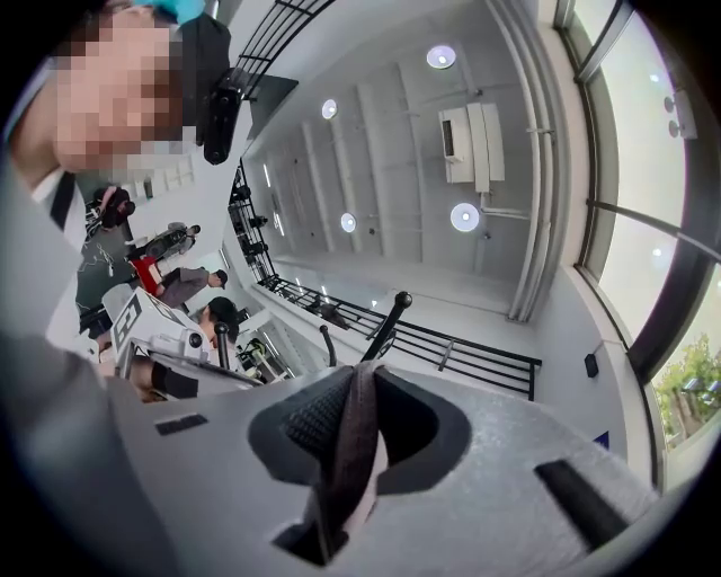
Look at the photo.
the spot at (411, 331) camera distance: 2.88m.
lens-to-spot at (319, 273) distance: 6.37m.
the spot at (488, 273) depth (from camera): 3.48m.
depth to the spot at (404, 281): 4.37m.
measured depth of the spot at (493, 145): 1.91m.
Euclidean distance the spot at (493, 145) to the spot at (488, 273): 2.69m.
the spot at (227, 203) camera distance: 3.35m.
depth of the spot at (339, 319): 3.79m.
